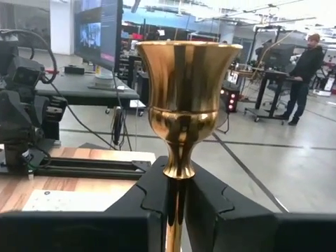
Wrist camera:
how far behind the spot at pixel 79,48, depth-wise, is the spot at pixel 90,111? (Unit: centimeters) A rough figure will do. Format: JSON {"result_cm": 243}
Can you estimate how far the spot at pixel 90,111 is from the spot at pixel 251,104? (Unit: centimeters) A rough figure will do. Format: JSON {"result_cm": 337}
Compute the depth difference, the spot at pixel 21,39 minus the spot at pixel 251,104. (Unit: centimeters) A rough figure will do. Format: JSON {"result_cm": -456}
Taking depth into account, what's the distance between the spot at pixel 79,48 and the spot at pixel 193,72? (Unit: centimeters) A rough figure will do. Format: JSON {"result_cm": 123}
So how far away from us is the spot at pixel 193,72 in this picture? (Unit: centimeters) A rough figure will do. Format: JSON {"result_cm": 7}
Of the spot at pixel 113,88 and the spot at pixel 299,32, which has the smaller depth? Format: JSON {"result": "spot at pixel 113,88"}
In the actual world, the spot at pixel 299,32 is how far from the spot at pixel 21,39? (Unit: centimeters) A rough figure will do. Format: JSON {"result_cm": 550}
